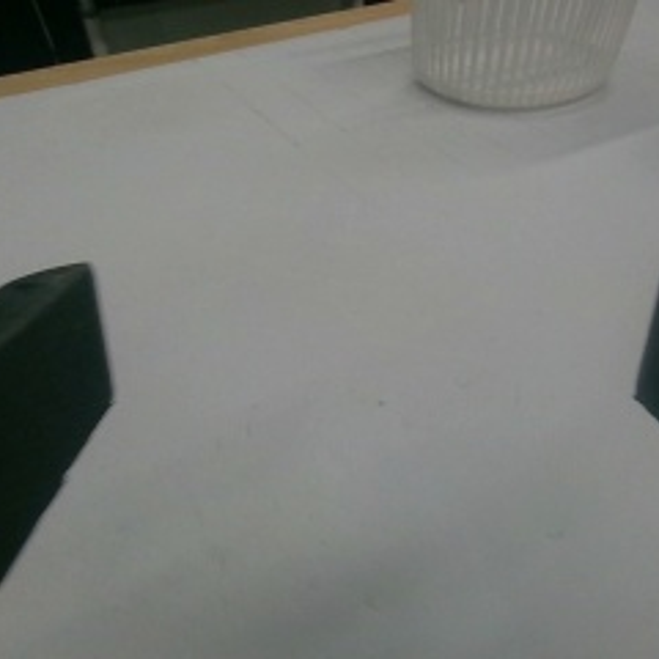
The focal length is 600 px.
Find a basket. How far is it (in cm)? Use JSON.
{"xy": [523, 48], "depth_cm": 31.3}
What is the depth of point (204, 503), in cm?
16.0
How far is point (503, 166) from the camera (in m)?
0.294
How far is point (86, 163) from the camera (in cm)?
30.2
